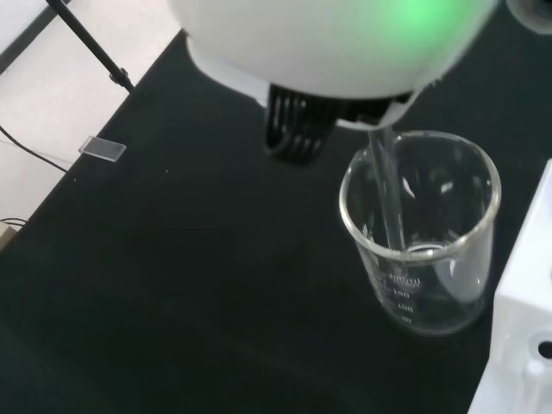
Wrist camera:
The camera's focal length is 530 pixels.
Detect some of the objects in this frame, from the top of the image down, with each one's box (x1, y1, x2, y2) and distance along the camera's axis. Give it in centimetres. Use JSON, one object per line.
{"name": "black metal stand", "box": [46, 0, 134, 92], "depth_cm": 107.1}
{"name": "glass beaker", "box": [339, 131, 501, 336], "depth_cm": 26.1}
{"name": "clear plastic piece", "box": [79, 136, 127, 162], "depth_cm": 46.9}

